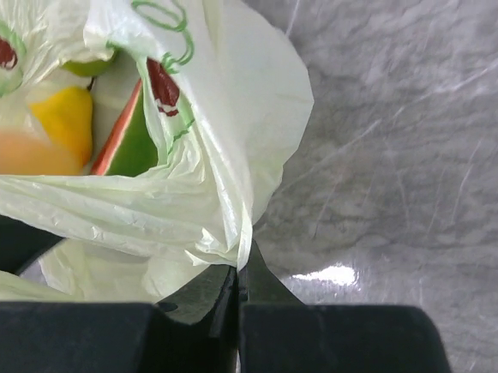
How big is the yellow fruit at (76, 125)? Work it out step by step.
Physical size ~ 5.7 cm
Edges: (55, 94), (92, 148)
Size in pixels = sqrt((92 - 55)**2 + (148 - 94)**2) = 65 px
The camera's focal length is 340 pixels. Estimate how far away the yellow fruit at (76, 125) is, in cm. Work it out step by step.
Distance = focal length * physical size / size in pixels = 340 * 5.7 / 65 = 29.8 cm
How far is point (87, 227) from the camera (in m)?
0.153
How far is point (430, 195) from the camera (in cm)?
19.9
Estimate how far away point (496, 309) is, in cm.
18.6
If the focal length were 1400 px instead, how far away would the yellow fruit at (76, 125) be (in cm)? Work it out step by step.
Distance = focal length * physical size / size in pixels = 1400 * 5.7 / 65 = 122.8 cm
